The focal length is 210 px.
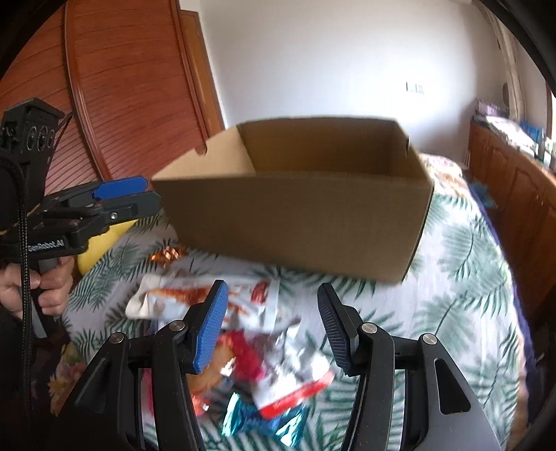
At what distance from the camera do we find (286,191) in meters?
0.17

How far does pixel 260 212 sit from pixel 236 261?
0.10m

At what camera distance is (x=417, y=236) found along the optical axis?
5.92 inches

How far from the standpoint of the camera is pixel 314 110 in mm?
1746

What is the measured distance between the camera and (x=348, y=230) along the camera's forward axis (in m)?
0.17

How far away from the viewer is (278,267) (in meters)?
0.25

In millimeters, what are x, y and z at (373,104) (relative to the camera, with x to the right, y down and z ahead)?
(882, -1102, 1491)

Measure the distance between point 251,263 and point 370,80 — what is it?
1910 millimetres

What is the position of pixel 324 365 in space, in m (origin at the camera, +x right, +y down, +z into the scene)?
(0.043, 0.111, 0.146)

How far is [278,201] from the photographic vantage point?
0.592 ft

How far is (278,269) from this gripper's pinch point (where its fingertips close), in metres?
0.12

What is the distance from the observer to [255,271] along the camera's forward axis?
0.26m

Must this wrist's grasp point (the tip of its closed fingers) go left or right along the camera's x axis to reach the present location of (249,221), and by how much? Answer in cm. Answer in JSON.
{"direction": "left", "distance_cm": 2.4}

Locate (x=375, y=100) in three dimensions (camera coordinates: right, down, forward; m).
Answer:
(0.898, -1.131, 1.450)

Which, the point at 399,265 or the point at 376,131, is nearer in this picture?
the point at 399,265

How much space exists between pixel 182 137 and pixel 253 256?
3.515 ft

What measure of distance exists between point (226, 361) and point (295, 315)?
0.08m

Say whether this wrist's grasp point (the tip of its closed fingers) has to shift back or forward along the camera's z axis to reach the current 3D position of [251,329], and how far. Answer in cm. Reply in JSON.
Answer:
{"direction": "forward", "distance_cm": 4.1}

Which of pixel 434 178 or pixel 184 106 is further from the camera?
pixel 184 106

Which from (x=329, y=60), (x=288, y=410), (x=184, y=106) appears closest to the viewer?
(x=288, y=410)

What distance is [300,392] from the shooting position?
132 mm

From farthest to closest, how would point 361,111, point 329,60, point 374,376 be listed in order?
point 361,111 → point 329,60 → point 374,376

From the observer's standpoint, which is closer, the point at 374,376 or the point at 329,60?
the point at 374,376

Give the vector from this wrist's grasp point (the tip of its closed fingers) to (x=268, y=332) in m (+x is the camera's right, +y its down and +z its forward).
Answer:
(-0.004, 0.052, 0.041)

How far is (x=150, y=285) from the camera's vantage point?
22.4 cm

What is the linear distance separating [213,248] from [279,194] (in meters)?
0.15

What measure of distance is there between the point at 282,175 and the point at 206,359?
0.451 feet
